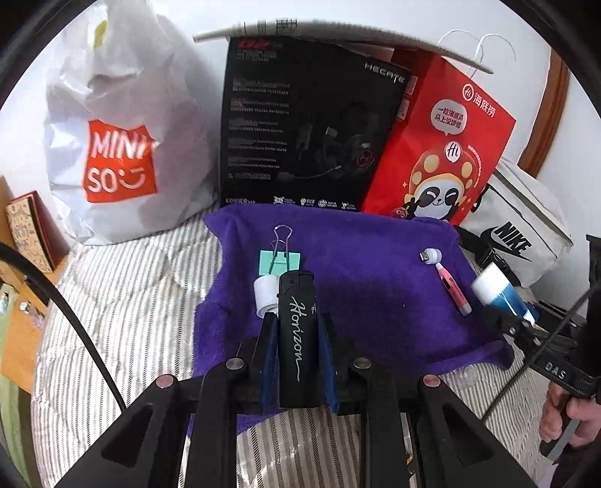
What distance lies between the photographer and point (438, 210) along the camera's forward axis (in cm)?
33.0

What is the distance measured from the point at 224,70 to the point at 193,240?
208 millimetres

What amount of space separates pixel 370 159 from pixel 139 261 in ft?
1.038

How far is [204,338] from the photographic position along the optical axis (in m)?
0.153

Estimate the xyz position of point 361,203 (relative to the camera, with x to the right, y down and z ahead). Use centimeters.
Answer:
(9.7, -8.6, 33.1)

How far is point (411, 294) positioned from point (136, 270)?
0.324 metres

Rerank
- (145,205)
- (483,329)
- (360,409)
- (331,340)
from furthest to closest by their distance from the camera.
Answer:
1. (483,329)
2. (145,205)
3. (331,340)
4. (360,409)

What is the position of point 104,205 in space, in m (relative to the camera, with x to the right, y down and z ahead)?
(-0.196, -0.057, 0.170)

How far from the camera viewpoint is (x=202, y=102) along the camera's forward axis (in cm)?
18.8

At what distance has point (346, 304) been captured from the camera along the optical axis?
233mm

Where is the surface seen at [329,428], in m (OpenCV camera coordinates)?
(0.027, 0.138, 0.153)

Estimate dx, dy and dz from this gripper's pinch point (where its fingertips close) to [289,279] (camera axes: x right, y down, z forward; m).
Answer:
(-0.004, -0.024, -0.002)

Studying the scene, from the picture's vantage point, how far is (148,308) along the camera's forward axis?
0.192 meters

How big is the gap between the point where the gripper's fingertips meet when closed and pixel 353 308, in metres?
0.117

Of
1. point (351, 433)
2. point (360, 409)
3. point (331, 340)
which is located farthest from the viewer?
point (351, 433)

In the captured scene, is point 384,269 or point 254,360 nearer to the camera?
point 254,360

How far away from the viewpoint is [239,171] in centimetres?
26.3

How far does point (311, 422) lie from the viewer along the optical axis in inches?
6.08

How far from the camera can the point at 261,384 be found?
70 millimetres

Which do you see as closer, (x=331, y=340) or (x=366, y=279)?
(x=331, y=340)

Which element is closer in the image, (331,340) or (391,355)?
(331,340)

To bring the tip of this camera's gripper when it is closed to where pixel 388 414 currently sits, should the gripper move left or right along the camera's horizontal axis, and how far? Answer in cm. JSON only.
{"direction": "right", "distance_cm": 2.6}

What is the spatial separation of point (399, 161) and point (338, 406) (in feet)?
0.978

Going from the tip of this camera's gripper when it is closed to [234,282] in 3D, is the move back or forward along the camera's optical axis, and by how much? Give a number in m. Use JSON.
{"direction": "forward", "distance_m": 0.066}

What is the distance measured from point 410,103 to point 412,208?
0.163m

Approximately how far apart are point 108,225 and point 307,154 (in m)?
0.252

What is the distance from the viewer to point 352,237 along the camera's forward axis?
0.292 metres
